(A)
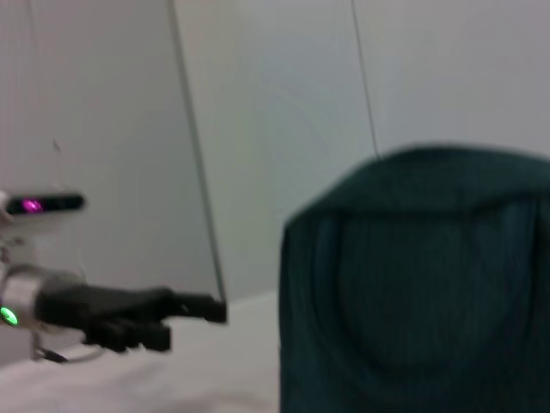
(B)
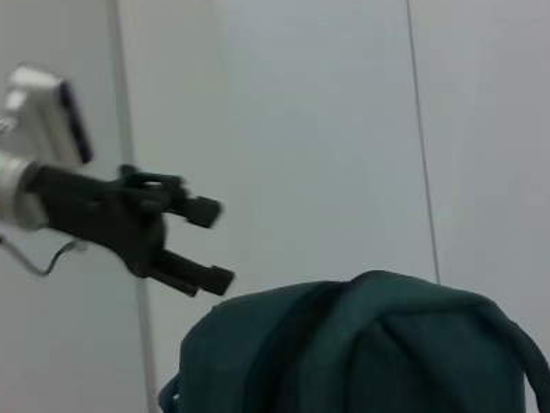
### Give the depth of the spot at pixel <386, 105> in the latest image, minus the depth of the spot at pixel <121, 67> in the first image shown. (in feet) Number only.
-1.9

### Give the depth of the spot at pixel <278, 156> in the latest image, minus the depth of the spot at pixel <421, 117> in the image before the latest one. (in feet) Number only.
1.1

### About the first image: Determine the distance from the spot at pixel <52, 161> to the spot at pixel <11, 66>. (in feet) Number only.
0.9

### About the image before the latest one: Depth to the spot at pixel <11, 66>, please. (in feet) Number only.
4.4

